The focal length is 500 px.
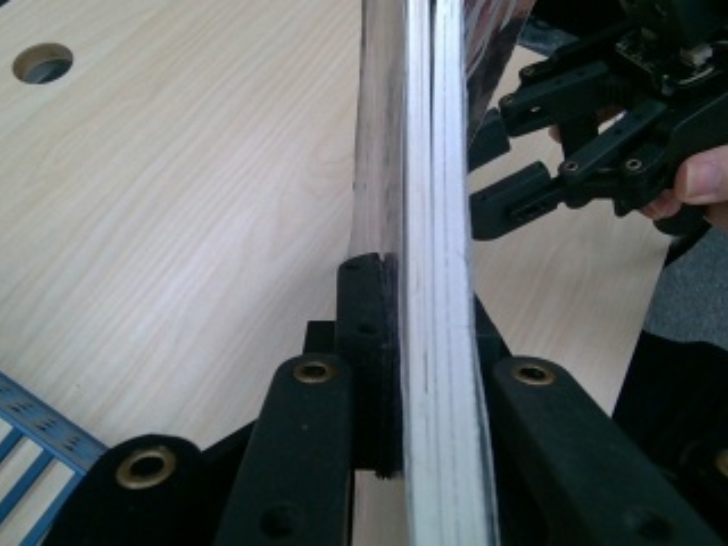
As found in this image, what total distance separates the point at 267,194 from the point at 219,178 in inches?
1.55

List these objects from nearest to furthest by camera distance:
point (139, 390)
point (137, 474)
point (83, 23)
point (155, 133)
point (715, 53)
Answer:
point (137, 474) < point (715, 53) < point (139, 390) < point (155, 133) < point (83, 23)

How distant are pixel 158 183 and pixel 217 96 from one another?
0.309ft

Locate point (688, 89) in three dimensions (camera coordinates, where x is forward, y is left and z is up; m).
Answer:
(0.190, -0.124, 0.070)

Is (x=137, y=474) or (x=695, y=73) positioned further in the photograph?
(x=695, y=73)

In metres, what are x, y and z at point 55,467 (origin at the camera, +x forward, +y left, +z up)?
(0.278, 0.177, -0.112)

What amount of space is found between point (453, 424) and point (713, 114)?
188 mm

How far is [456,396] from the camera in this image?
0.207 feet

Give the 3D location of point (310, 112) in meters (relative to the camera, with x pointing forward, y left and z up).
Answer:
(0.403, 0.044, 0.131)

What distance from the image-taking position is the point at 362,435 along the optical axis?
0.080 m

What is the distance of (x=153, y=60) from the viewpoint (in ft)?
1.380

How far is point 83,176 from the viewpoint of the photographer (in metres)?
0.366

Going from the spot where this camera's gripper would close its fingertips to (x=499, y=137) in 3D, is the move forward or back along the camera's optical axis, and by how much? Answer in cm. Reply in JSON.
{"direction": "forward", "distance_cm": 13.0}

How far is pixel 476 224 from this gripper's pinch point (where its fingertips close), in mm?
111

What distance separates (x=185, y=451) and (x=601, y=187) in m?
0.186

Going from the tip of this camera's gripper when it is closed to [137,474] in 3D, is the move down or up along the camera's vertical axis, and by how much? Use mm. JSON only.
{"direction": "down", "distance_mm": 17}

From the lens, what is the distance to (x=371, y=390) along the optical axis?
81 millimetres

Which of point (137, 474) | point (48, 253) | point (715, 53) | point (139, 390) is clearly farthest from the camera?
point (48, 253)

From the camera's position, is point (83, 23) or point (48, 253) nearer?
point (48, 253)

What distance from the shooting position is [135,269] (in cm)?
33.5

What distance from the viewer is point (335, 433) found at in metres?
0.062

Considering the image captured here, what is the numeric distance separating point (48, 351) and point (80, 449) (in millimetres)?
97

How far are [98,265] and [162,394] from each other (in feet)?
0.346

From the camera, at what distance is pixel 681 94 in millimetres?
191

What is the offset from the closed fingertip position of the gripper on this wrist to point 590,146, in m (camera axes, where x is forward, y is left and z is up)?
(0.085, -0.083, 0.058)

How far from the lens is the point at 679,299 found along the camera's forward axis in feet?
3.989
